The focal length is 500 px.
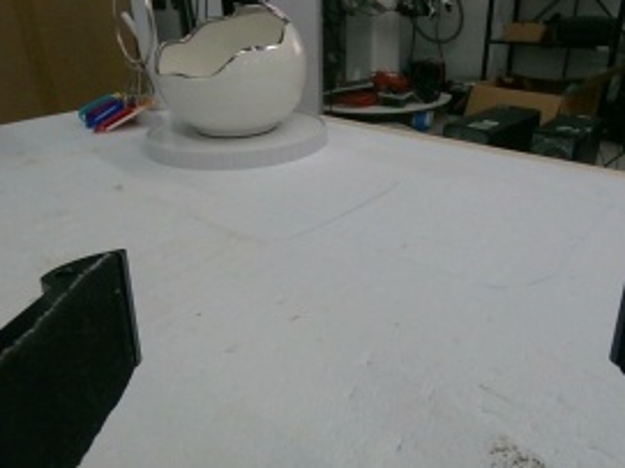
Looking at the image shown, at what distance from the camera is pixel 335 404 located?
0.576ft

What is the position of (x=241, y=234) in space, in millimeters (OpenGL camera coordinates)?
(-43, 0, -303)

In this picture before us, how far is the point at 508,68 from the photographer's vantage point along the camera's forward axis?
3.036 meters

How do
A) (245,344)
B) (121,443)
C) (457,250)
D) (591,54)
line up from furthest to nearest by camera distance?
(591,54), (457,250), (245,344), (121,443)

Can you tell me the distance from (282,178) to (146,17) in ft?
0.894

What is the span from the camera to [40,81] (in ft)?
5.914

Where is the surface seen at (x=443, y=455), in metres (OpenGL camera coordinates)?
(0.041, -0.070, -0.155)

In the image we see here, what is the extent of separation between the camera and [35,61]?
1.772 meters

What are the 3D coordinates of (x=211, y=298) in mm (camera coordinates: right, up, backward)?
(-48, -31, -240)

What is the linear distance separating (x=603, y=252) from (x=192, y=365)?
0.717 feet

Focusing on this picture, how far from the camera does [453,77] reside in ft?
10.790

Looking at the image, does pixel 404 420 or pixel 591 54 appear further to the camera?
pixel 591 54

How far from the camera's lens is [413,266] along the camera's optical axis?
0.260 meters

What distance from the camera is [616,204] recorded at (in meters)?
0.321

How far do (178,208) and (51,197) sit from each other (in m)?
0.106

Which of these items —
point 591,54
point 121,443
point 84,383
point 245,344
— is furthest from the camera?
point 591,54

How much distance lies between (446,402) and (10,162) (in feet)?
1.446

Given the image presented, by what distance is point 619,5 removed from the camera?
8.607ft

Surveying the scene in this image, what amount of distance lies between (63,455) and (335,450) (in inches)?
4.17

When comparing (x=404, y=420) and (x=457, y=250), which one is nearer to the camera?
(x=404, y=420)

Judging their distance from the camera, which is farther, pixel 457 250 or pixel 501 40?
pixel 501 40

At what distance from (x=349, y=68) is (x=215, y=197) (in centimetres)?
292.1

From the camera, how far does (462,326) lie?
0.699 ft
